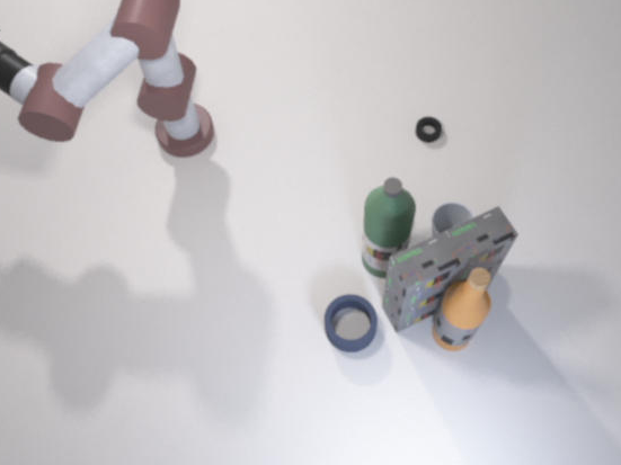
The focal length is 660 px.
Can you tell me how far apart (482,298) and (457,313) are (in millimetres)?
51

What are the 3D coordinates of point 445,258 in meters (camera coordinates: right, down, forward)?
(0.215, 0.041, 1.046)

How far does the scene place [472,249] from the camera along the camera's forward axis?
105.0cm

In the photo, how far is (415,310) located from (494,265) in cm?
16.0

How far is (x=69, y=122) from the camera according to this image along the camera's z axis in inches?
45.22

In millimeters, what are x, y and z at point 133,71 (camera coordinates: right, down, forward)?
(-427, -388, 1560)

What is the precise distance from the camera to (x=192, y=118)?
139.1 centimetres

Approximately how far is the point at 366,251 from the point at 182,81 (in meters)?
0.494

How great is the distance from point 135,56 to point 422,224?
2.139ft

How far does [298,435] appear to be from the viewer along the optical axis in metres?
1.202

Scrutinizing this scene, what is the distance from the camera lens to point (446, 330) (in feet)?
3.795

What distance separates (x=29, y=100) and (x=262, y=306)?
0.572 metres

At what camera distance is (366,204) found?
43.98 inches

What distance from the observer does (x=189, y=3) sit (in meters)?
1.641

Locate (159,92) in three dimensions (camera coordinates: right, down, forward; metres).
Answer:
(-0.291, -0.270, 1.251)

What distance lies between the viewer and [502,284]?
1298 mm

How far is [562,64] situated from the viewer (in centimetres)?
150.7
